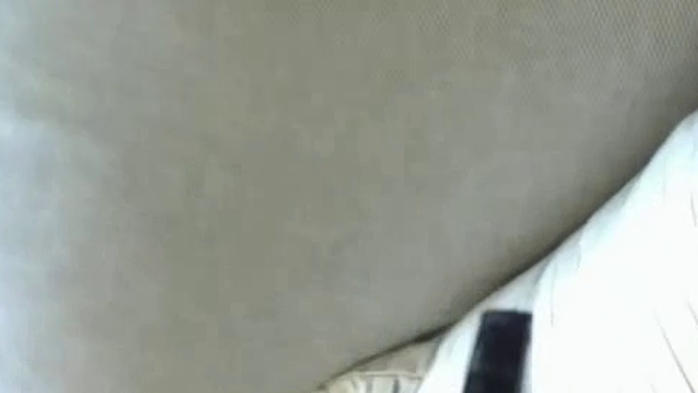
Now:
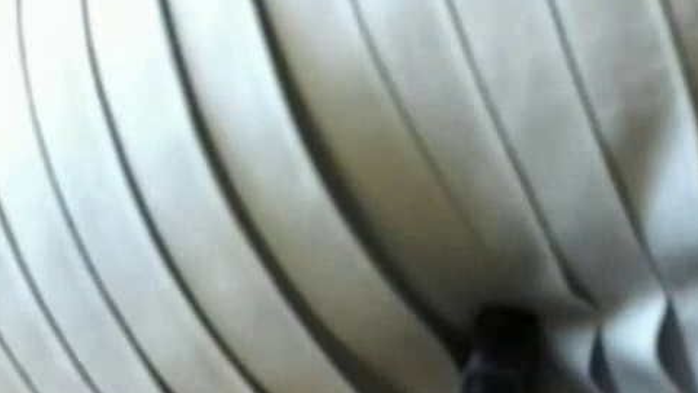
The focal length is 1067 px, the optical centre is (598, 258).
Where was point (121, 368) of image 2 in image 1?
out of view
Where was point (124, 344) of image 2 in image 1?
out of view
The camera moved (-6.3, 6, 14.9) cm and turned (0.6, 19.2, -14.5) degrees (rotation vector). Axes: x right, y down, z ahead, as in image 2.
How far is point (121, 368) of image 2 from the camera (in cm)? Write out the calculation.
In image 1: out of view, so can't triangulate
Depth by eye ≈ 15.8 cm
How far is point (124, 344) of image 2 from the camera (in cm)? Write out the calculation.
In image 1: out of view, so can't triangulate
Depth by eye ≈ 15.4 cm
